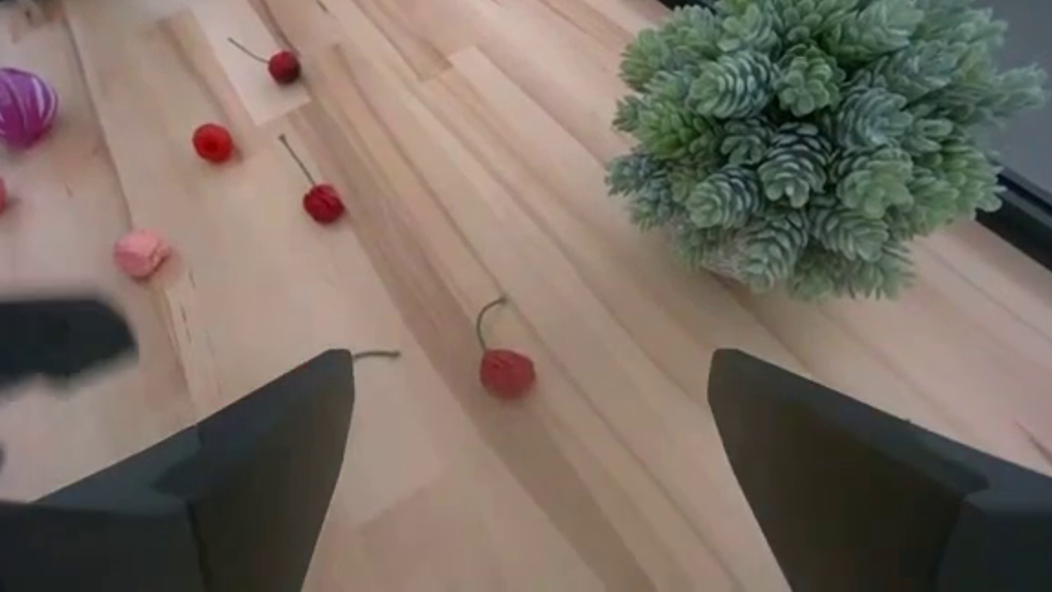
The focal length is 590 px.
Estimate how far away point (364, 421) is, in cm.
27.7
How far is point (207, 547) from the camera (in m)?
0.06
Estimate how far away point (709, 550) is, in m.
0.23
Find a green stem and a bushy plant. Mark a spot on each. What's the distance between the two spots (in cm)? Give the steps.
Green stem: at (499, 300), depth ≈ 30.6 cm
Bushy plant: at (820, 88), depth ≈ 19.0 cm
Offset in the image plane ≈ 12.6 cm
Depth offset = 30.6 - 19.0 = 11.6 cm
Distance = √(offset in the image plane² + depth offset²) = √(12.6² + 11.6²) = 17.1 cm
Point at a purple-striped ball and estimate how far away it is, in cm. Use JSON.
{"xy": [4, 101], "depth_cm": 38.1}
